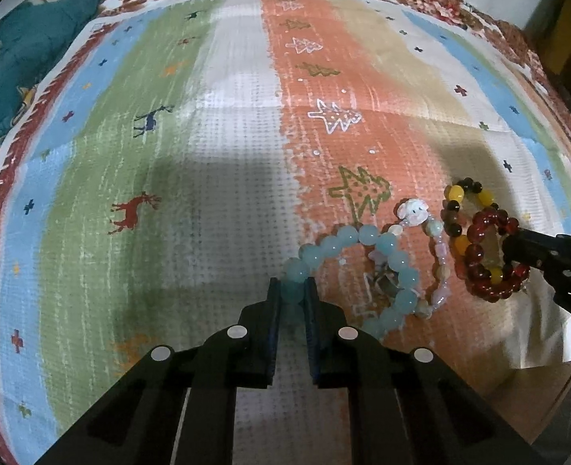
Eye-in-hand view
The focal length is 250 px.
### Say the depth of the spot at pixel x=360, y=278. Tell me briefly.
Depth: 12.4 centimeters.

### Which sits in front relative to the camera, the spot at pixel x=387, y=80 or the spot at pixel x=127, y=114? Answer in a sentence.
The spot at pixel x=127, y=114 is closest.

### Nearer to camera: the spot at pixel x=365, y=294, or the spot at pixel x=486, y=151? Answer in a sentence.
Pretty sure it's the spot at pixel x=365, y=294.

### Compute the depth of the spot at pixel x=459, y=253 in camera coordinates. Tell me briefly.
Looks like 13.4 centimeters.

### Can you tell how far the spot at pixel x=229, y=42 is from the camera? Answer in a sentence.
I'd estimate 20.9 centimeters.

### What's the length of the vector from the spot at pixel x=127, y=114 to the spot at pixel x=459, y=253? Tell me briefly.
Estimated: 27.7 centimeters.

### If you measured straight from the spot at pixel x=486, y=151 to the spot at pixel x=387, y=80 with a ruler, what would you get? Tell me briefly.
Approximately 12.6 centimeters.

